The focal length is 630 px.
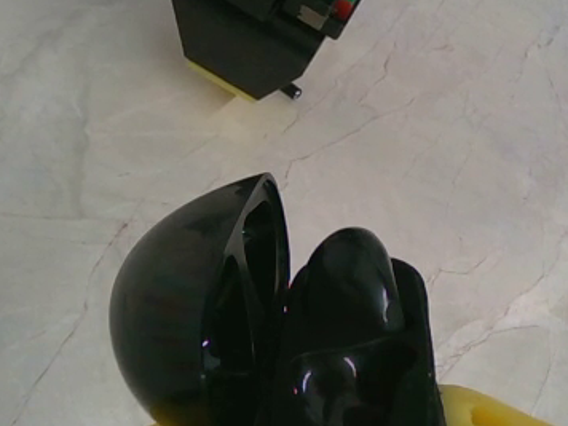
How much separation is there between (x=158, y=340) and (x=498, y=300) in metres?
0.260

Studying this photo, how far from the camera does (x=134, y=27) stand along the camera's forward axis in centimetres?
30.3

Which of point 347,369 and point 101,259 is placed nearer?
point 347,369

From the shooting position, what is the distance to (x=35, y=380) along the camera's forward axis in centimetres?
22.0

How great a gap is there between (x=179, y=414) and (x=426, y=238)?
0.249 metres

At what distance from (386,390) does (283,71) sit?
7.60 inches

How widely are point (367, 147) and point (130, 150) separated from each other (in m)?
0.116

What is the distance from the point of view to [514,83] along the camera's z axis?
0.377 meters

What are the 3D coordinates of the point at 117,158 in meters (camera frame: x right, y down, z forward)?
(-0.069, -0.023, 0.268)

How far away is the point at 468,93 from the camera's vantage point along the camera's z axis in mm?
358

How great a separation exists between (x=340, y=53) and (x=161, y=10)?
0.096 m

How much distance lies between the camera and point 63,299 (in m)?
0.235

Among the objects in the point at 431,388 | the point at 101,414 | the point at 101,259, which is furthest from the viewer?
the point at 101,259

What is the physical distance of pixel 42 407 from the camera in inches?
8.54

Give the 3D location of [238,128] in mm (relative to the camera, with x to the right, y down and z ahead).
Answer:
(-21, -40, 295)

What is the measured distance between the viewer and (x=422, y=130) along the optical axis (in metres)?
0.332

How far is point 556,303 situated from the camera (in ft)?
1.002

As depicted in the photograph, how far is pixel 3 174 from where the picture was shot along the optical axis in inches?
9.85

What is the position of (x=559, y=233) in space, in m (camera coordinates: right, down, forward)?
(0.150, 0.011, 0.329)

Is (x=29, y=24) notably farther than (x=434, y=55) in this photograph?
No

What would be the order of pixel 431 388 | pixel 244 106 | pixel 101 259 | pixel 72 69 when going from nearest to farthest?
pixel 431 388 < pixel 101 259 < pixel 72 69 < pixel 244 106

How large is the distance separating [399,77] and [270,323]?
28.5 cm

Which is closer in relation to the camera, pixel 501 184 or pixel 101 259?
pixel 101 259
